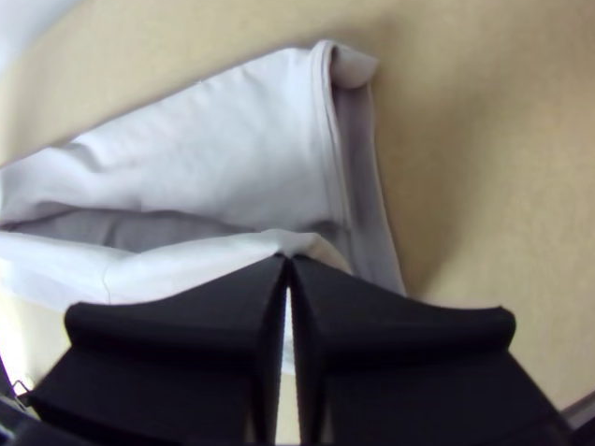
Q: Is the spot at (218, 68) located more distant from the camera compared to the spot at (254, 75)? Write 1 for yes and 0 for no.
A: 1
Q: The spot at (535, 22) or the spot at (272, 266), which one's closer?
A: spot at (272, 266)
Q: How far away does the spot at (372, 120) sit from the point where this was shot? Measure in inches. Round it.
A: 7
